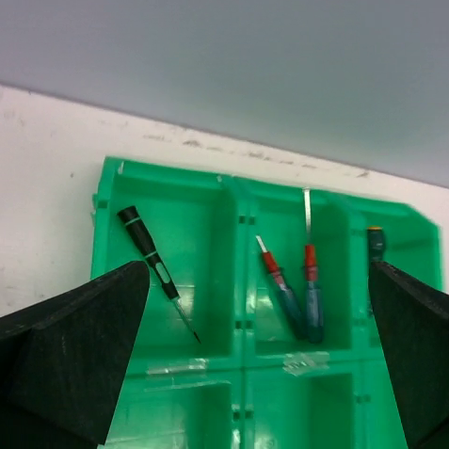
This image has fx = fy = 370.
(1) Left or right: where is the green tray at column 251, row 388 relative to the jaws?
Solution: left
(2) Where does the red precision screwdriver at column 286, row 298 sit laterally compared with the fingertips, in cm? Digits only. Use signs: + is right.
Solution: 2.2
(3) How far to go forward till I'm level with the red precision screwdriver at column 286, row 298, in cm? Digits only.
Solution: 10.8
